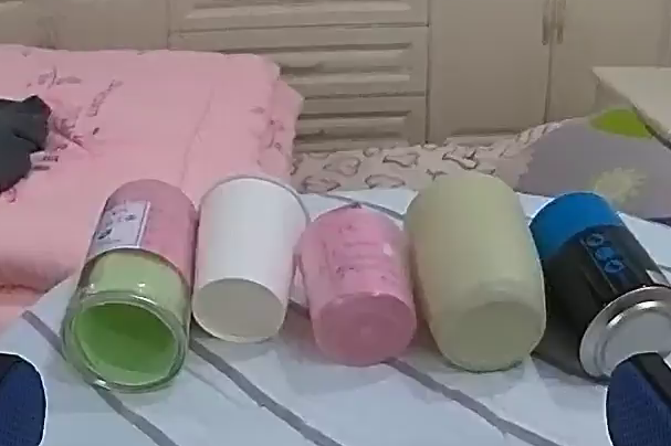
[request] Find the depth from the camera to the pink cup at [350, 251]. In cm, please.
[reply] about 36.4 centimeters
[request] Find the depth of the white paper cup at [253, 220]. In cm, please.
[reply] about 39.8 centimeters
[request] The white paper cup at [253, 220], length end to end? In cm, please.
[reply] about 10.4 centimeters
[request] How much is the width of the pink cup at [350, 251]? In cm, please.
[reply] about 5.6 centimeters
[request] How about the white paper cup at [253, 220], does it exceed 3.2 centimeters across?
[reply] yes
